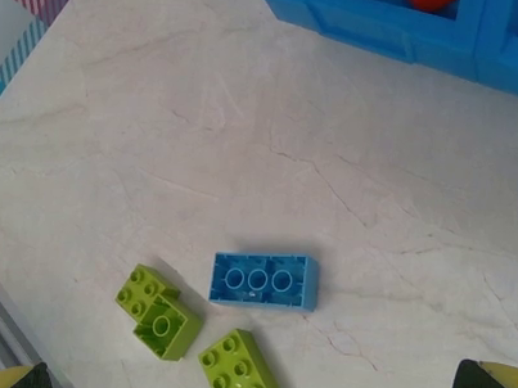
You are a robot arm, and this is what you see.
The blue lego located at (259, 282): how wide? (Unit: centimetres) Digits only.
3.1
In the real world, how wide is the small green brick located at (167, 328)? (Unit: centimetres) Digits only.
3.7
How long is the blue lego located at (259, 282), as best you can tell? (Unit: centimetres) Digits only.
6.6
